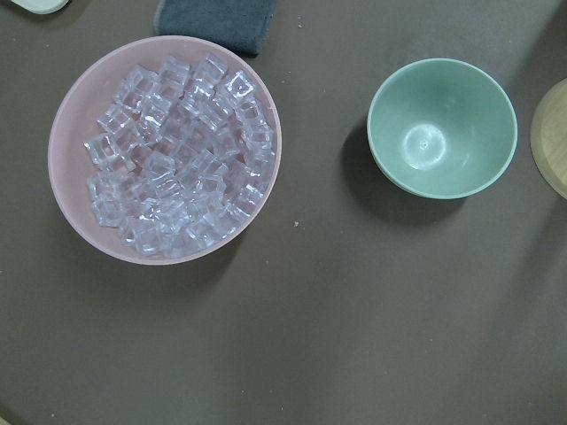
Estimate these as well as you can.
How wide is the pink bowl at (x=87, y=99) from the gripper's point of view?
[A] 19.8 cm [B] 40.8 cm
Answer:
[A] 19.8 cm
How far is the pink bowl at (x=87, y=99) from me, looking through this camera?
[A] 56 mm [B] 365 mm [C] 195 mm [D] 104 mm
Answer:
[B] 365 mm
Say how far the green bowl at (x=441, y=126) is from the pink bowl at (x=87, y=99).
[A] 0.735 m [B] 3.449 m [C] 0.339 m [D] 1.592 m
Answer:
[C] 0.339 m
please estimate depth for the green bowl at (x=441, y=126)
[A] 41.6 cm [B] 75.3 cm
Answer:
[A] 41.6 cm
